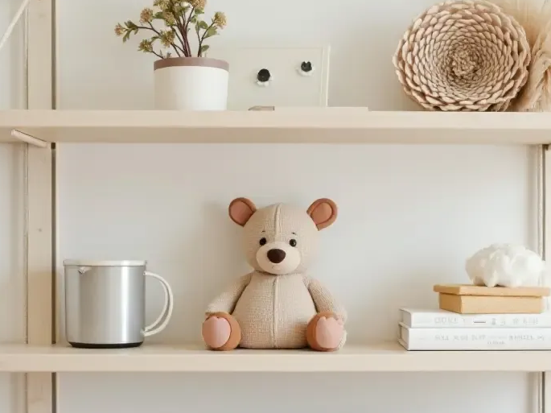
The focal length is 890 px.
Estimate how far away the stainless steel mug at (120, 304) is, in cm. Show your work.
Opposite edges: (64, 304), (173, 304)
Actual span ≈ 13.6 cm
Span in the image = 173 − 64 = 109 px
Distance from the camera = focal length × actual span / span in the image = 890 × 13.6 / 109 = 111.0 cm
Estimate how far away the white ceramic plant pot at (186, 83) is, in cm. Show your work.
Opposite edges: (154, 83), (228, 83)
Actual span ≈ 9.0 cm
Span in the image = 228 − 154 = 74 px
Distance from the camera = focal length × actual span / span in the image = 890 × 9.0 / 74 = 108.2 cm
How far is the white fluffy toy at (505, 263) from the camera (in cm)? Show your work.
Opposite edges: (465, 264), (545, 267)
Actual span ≈ 10.0 cm
Span in the image = √((545 − 465)² + (267 − 264)²) = 80 px
Distance from the camera = focal length × actual span / span in the image = 890 × 10.0 / 80 = 111.2 cm
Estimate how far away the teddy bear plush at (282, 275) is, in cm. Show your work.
Opposite edges: (273, 204), (273, 349)
Actual span ≈ 18.5 cm
Span in the image = 349 − 204 = 145 px
Distance from the camera = focal length × actual span / span in the image = 890 × 18.5 / 145 = 113.6 cm
